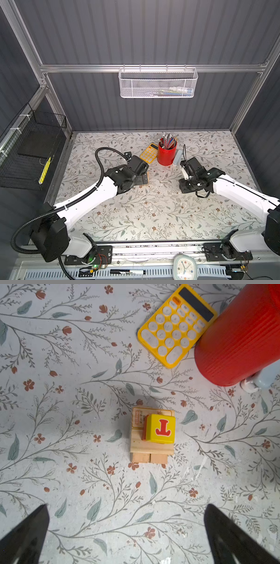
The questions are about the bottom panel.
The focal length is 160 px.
Input: What lateral offset separates the wood block tower at pixel (152, 451) from the gripper's fingertips?
(a) right by 3.7 cm
(b) left by 3.7 cm
Output: a
Input: left/right + up/down from the gripper's centerline to the yellow lettered cube at pixel (160, 429)
(a) left by 4.1 cm, up by 0.3 cm
(b) right by 4.1 cm, up by 0.3 cm
Output: b
Input: Along the tool's pointing axis, how far past the tip is the wood block tower at pixel (152, 451)?
(a) 23.9 cm
(b) 2.4 cm
(c) 11.1 cm
(d) 5.1 cm
Output: c
Input: Project the fingertip-to-yellow lettered cube at pixel (160, 429) vector onto the approach axis: how long is it?
(a) 9.6 cm
(b) 3.3 cm
(c) 5.6 cm
(d) 1.9 cm
Output: a
